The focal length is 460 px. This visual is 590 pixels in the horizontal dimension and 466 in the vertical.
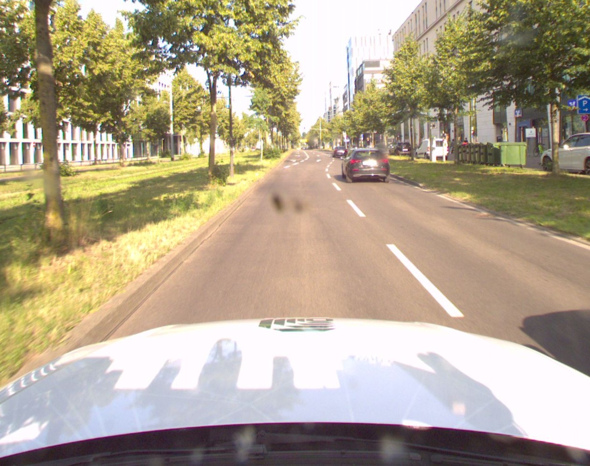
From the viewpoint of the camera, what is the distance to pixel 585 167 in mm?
16985

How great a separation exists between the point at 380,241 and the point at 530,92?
12.2 m

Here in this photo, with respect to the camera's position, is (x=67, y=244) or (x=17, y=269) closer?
(x=17, y=269)

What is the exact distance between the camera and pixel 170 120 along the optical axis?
1772 inches

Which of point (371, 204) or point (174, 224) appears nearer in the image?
point (174, 224)

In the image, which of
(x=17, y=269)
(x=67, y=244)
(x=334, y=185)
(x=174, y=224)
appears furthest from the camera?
(x=334, y=185)

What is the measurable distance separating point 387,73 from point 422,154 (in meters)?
7.76

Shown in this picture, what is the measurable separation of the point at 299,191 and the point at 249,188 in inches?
68.4

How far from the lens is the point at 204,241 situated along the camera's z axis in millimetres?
7625

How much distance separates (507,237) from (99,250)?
20.6 ft

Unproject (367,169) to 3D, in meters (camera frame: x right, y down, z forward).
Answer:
(2.83, -2.44, 17.68)

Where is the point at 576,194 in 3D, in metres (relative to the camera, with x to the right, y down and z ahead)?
(7.23, -0.99, 11.81)

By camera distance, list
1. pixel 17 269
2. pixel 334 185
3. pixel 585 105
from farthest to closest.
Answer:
pixel 585 105, pixel 334 185, pixel 17 269

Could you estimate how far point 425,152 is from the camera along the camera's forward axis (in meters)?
37.6

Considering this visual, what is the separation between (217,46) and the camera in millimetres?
14215

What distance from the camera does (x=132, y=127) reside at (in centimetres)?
6447

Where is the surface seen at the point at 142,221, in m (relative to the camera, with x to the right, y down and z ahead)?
(-2.80, -0.22, 8.42)

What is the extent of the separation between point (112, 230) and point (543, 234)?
7352 millimetres

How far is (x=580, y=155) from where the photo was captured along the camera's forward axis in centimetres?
1709

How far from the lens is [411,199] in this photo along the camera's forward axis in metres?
12.8

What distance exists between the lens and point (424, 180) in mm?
17362

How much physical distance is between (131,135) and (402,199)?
5978cm

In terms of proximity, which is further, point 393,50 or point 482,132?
point 482,132
